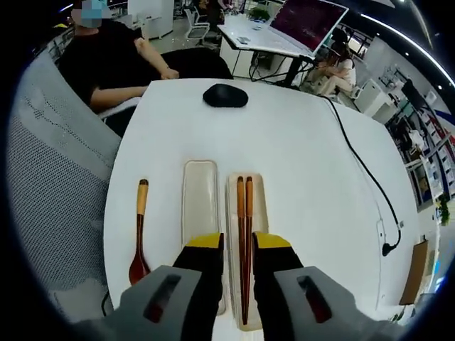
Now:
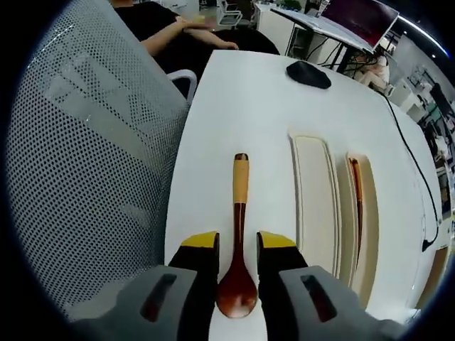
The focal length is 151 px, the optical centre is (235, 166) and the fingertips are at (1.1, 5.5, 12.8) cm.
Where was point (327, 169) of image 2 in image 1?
[212, 188]
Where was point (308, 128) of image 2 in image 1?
[209, 151]
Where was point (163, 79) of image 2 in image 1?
[93, 118]
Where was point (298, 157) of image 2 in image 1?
[185, 179]
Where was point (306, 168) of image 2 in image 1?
[192, 189]
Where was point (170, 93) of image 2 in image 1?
[101, 132]
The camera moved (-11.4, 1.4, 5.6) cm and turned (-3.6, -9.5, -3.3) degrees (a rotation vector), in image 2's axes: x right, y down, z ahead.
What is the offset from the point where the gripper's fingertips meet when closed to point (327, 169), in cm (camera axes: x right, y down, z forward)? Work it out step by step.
In image 1: (212, 188)
Lens distortion: too large to triangulate
Estimated depth ≈ 16.6 cm
Right of the camera ≈ 11.7 cm
Down from the camera ≈ 0.4 cm
Offset = (right, down, depth) − fingertips = (11.7, 0.4, 16.6) − (1.1, 5.5, 12.8) = (10.6, -5.1, 3.8) cm
Between the fingers? no
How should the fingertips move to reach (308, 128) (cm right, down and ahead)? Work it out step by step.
In image 1: (209, 151)
Lens distortion: too large to triangulate
Estimated depth ≈ 19.2 cm
Right of the camera ≈ 10.5 cm
Down from the camera ≈ -5.3 cm
Offset = (right, down, depth) − fingertips = (10.5, -5.3, 19.2) − (1.1, 5.5, 12.8) = (9.4, -10.8, 6.4) cm
Between the fingers? no
